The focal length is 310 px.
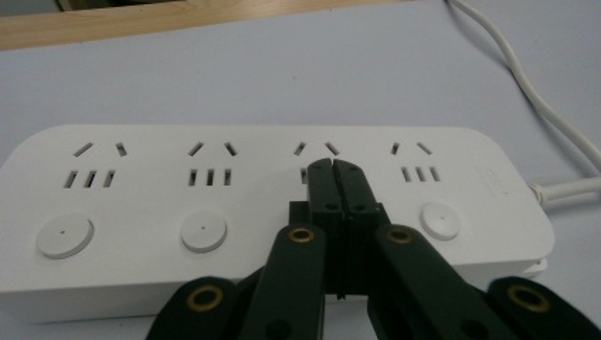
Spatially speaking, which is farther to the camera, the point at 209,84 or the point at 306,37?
the point at 306,37

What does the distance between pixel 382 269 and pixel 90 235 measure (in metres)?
0.088

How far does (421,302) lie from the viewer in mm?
53

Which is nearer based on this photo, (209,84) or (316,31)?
(209,84)

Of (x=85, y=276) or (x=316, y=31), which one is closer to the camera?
(x=85, y=276)

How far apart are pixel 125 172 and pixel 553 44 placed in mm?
357

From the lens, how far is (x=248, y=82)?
20.3 cm

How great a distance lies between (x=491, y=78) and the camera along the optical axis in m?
0.232

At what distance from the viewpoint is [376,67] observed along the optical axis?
22.7 cm

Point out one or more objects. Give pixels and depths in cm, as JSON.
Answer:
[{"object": "strip", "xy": [214, 206], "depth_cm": 10.8}]

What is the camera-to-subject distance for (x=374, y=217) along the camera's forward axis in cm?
7.8

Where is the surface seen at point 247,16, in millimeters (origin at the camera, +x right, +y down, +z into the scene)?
(-51, -147, 293)

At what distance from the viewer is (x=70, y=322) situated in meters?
0.108

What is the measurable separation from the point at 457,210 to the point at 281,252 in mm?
81

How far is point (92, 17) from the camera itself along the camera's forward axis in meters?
0.270

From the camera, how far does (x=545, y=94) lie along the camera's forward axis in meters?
0.227

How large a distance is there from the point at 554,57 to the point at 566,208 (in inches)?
6.88

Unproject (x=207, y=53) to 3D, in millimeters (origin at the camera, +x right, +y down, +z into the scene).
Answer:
(-67, -84, 220)
